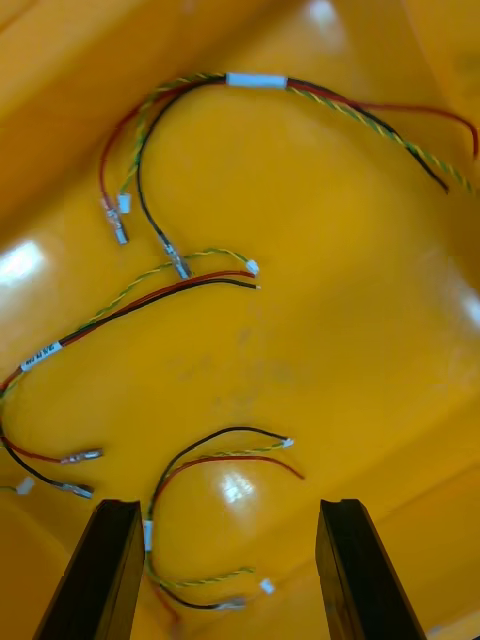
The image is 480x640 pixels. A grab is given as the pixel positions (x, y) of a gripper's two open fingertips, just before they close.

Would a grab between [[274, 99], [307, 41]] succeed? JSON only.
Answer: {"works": false, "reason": "slips"}

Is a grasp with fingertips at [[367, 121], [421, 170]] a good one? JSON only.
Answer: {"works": false, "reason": "too_narrow"}

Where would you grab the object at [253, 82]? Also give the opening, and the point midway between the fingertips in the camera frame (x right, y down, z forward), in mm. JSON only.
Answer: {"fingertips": [[317, 160], [360, 43]], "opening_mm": 48, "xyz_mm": [45, -92, 166]}

